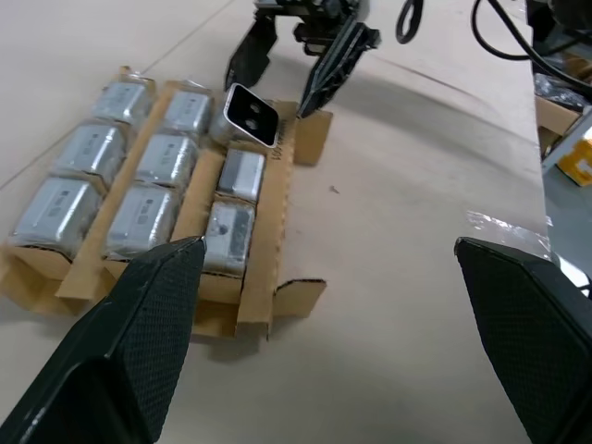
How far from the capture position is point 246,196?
0.211 metres

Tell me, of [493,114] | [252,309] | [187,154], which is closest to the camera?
[252,309]

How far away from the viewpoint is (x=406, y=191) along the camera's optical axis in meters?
0.292

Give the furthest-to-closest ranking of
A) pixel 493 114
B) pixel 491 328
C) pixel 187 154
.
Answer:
pixel 493 114, pixel 187 154, pixel 491 328

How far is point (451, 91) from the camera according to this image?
39.8 cm

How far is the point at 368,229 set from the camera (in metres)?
0.263

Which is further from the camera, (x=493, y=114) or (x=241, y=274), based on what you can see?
(x=493, y=114)

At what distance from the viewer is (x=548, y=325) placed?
0.212 ft

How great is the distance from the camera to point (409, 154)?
0.320 meters

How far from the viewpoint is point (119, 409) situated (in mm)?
60

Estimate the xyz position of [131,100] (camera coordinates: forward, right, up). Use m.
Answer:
(0.239, -0.110, 0.081)

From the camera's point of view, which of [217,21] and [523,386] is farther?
[217,21]

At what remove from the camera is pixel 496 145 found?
353 mm

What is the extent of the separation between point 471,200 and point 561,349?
0.853 feet

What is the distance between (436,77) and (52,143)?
379 mm

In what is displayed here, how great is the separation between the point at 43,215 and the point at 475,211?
11.48 inches

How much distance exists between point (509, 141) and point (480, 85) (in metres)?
0.094

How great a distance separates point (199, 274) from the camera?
0.315ft

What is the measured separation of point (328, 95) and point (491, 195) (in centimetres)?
16.7

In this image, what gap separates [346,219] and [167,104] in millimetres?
150

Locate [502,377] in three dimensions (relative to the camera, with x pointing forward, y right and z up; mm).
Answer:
(79, 44, -34)

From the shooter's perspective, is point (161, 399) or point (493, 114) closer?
point (161, 399)

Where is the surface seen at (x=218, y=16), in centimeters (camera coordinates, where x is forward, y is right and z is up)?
(41.4, -9.2, 23.5)
